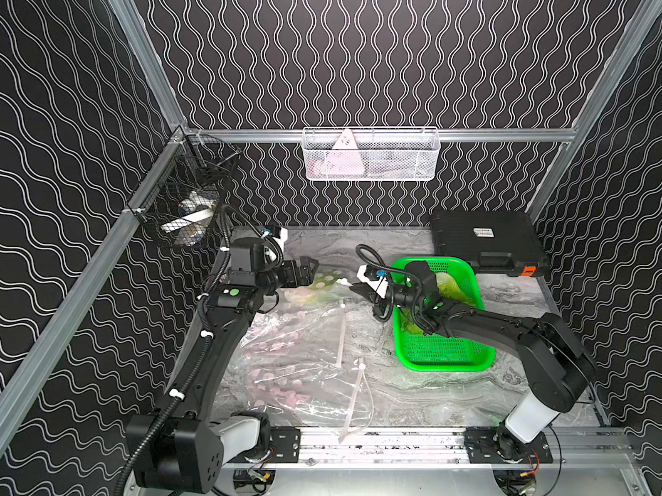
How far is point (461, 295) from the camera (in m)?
0.910
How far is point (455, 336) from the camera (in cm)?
63.5
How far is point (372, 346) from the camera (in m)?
0.921
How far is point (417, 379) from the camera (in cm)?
86.3
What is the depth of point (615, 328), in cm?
79.6
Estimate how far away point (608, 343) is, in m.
0.826
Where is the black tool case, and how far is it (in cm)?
(507, 243), 109.0 cm
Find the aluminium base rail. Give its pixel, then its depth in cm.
(446, 443), 76.9 cm
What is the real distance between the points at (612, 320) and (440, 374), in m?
0.470
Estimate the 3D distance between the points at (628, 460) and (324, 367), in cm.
77.0
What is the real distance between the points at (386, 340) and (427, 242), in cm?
44.0
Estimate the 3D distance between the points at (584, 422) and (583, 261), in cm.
44.0
